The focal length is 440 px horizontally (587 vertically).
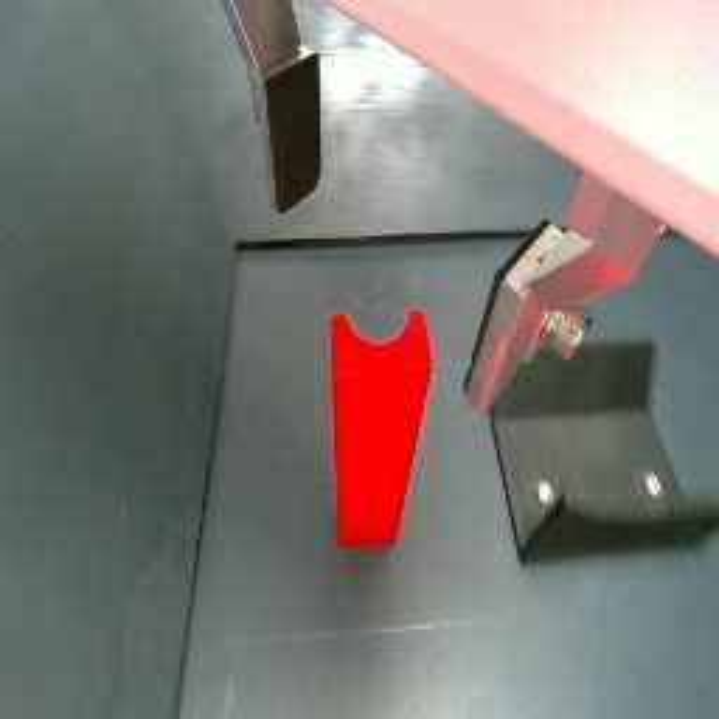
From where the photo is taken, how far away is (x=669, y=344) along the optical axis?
0.363 metres

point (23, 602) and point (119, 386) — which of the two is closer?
point (23, 602)

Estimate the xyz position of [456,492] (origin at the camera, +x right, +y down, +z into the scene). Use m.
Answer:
(0.073, 0.068, 0.305)

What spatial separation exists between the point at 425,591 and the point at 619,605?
0.397 feet

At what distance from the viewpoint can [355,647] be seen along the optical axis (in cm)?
26.2

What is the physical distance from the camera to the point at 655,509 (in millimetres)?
240

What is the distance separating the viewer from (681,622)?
10.56 inches

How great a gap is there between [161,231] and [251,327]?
8.8 cm

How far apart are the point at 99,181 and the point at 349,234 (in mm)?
200

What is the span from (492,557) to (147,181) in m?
0.326

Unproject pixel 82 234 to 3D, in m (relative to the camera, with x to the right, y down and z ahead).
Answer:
(-0.174, -0.062, 0.283)

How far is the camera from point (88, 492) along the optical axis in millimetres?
239

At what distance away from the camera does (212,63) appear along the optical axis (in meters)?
0.380

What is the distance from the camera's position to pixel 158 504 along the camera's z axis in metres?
0.268

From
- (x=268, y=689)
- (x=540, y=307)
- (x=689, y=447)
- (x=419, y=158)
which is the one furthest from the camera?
(x=419, y=158)

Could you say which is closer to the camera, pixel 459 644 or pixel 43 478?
pixel 43 478

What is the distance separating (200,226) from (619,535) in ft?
1.142

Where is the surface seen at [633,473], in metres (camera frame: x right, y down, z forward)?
(0.197, 0.058, 0.304)

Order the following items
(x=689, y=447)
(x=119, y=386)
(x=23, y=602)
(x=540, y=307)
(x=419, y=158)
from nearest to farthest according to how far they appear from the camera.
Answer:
(x=540, y=307) < (x=23, y=602) < (x=119, y=386) < (x=689, y=447) < (x=419, y=158)

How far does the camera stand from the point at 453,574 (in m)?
0.281

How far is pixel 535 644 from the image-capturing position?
0.861ft

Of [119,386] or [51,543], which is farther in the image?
[119,386]

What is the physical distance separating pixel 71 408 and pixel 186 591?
0.104 metres
